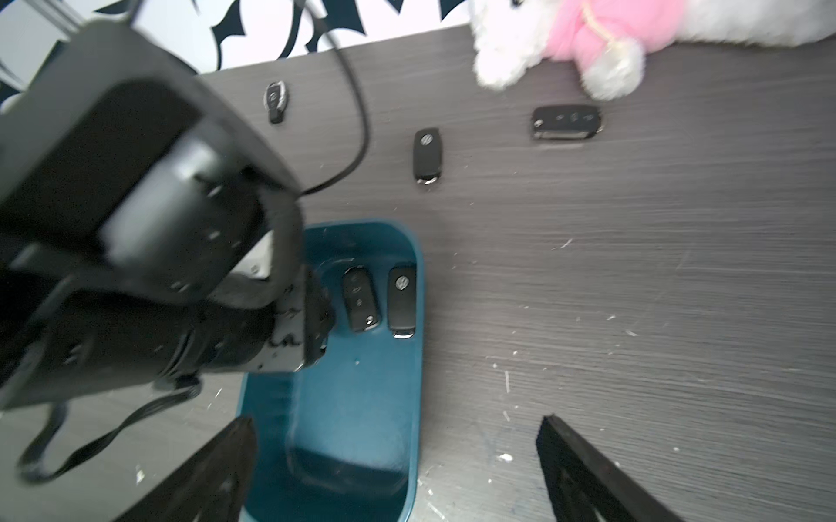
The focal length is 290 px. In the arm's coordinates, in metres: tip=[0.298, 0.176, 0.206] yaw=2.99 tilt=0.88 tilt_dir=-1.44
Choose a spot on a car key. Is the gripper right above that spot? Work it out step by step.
Car key: pixel (558, 122)
Where the gripper would land: (475, 402)
Error right in the picture ~ 0.109 m
Error up in the picture ~ 0.259 m
Picture right, in the arm's axes = (cos(yaw), sin(yaw)) = (cos(2.99), sin(2.99)) = (-0.989, 0.151)
Picture up, in the arm's axes = (-sin(yaw), cos(yaw)) = (-0.151, -0.989)
Move = error right * picture right + error up * picture up = 0.109 * (-0.989, 0.151) + 0.259 * (-0.151, -0.989) = (-0.147, -0.240) m
New position = tip + move = (0.298, 0.176) + (-0.147, -0.240) = (0.151, -0.064) m
Distance to move = sqrt((-0.147)**2 + (-0.240)**2) = 0.281 m
Lined up (within 0.02 m)? 0.281 >= 0.02, so no
